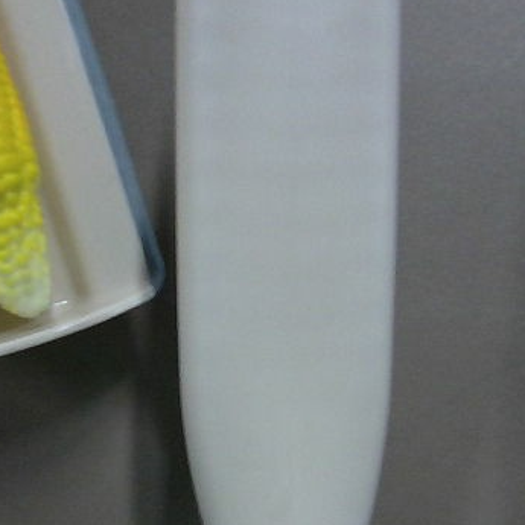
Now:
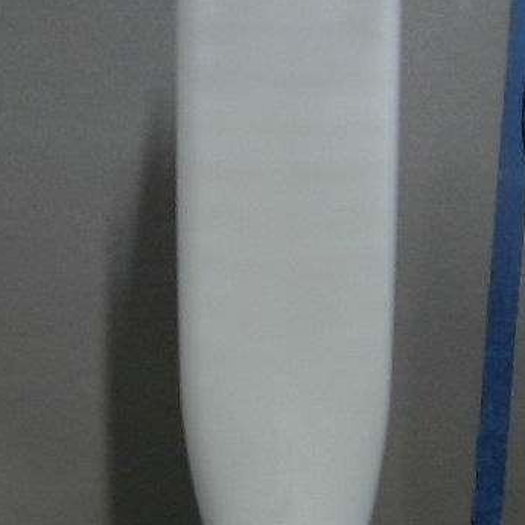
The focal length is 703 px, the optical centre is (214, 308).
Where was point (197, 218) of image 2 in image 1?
moved
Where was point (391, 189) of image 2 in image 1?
moved
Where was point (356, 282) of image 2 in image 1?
moved
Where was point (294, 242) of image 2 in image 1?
moved
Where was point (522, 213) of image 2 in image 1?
out of view
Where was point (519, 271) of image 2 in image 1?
out of view
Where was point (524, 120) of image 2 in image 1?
out of view
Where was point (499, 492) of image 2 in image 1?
out of view
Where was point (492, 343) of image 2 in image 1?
out of view
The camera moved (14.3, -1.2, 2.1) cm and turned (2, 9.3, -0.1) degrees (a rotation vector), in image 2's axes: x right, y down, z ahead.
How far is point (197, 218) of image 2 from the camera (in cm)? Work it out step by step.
Same point in image 1: it moved, so can't triangulate
Depth ≈ 11.9 cm
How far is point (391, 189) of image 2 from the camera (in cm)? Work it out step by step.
Same point in image 1: it moved, so can't triangulate
Depth ≈ 12.1 cm
